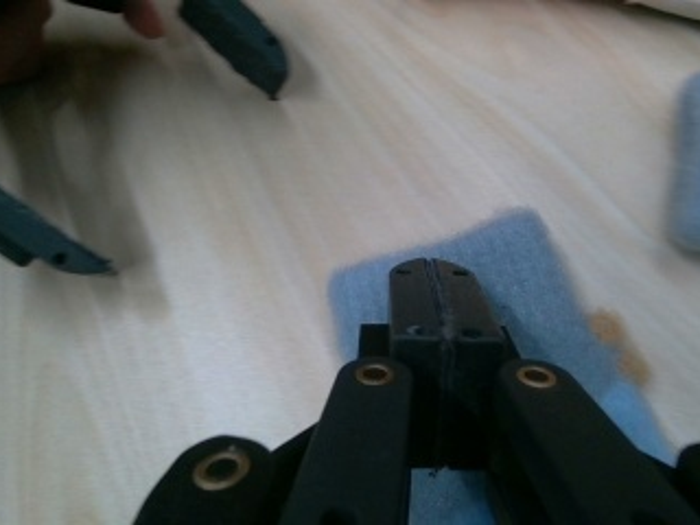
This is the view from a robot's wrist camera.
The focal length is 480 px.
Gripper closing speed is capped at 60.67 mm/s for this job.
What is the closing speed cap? 60.67 mm/s
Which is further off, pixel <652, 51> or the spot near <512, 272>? pixel <652, 51>
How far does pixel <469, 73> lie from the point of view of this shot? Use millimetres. 161
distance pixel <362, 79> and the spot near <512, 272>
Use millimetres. 101
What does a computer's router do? Directs data between networks
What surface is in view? It is a pale surface with a light wood grain.
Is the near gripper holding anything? Its jaws are closed with nothing visible between them, over a piece of soft fabric.
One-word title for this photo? Gripper
